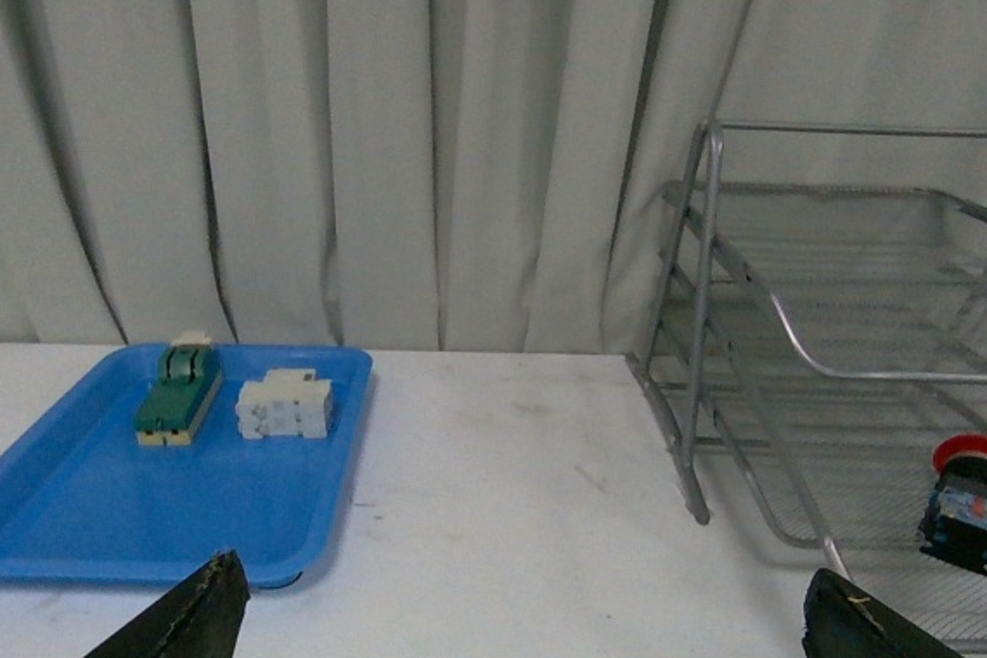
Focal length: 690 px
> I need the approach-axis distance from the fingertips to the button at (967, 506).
199mm.
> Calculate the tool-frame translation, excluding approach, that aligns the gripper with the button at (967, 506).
Right: 252mm / down: 143mm.
